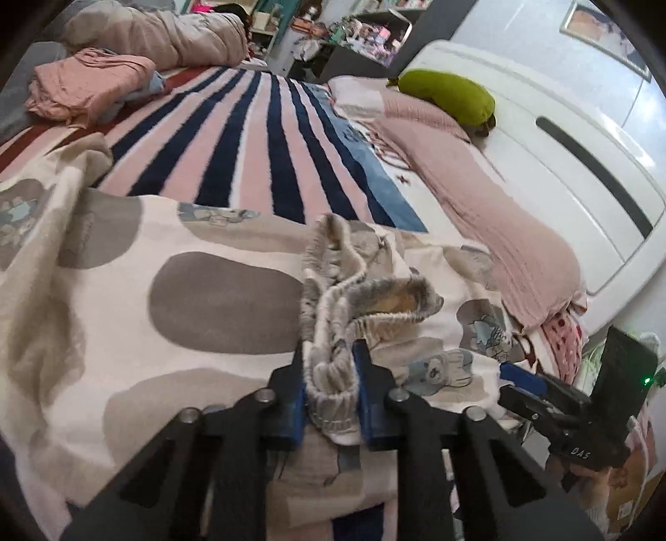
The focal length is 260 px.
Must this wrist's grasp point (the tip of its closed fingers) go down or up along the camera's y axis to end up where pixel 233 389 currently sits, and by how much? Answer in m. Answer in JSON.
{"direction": "down", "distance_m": 0.019}

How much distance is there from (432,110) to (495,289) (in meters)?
0.72

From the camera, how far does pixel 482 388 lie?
0.15 m

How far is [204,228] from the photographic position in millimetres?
163

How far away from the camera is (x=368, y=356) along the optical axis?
0.10 meters

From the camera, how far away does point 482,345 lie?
197 mm

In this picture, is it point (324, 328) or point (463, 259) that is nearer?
point (324, 328)

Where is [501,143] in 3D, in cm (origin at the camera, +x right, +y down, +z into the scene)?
(61.0, -48.9, 66.0)

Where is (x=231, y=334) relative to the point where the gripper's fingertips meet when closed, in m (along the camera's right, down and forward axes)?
(-0.055, -0.005, 0.001)

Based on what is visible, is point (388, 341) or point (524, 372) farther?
point (524, 372)

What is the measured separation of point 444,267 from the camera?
0.23 metres

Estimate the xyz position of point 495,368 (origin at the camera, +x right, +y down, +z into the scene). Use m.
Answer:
(0.144, 0.077, 0.180)

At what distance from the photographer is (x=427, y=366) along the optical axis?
0.15m

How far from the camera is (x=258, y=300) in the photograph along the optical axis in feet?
0.50

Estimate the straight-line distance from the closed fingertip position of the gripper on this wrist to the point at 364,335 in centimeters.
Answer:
2.5

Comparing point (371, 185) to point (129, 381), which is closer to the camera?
point (129, 381)

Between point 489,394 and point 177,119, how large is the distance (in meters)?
0.51

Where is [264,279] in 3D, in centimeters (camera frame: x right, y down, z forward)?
(-4.4, -0.1, 16.3)

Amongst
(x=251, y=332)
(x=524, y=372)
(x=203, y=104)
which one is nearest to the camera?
(x=251, y=332)

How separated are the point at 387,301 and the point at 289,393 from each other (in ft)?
0.32

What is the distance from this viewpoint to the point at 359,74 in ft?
3.46

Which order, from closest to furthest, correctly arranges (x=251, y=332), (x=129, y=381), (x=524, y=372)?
1. (x=129, y=381)
2. (x=251, y=332)
3. (x=524, y=372)

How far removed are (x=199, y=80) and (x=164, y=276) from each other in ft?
2.40

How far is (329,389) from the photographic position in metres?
0.10

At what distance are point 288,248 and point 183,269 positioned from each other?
77 millimetres

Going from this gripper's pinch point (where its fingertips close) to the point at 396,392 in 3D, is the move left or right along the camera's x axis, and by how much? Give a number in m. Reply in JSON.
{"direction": "right", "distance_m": 0.022}

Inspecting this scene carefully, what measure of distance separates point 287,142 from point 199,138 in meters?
0.14
